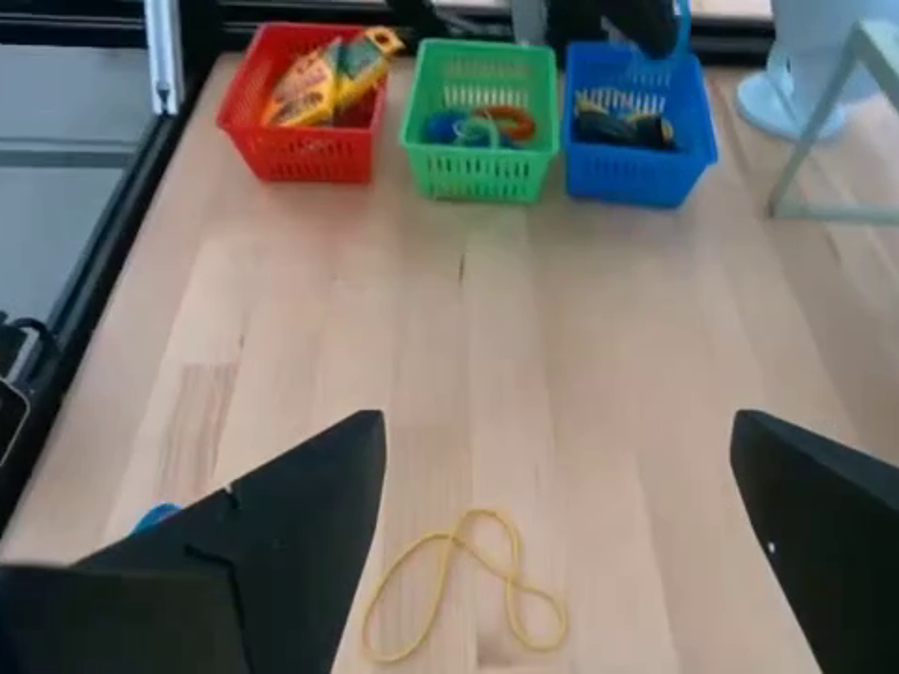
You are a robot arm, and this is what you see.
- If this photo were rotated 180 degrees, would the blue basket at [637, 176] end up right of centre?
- No
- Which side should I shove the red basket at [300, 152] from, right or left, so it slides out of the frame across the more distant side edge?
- Left
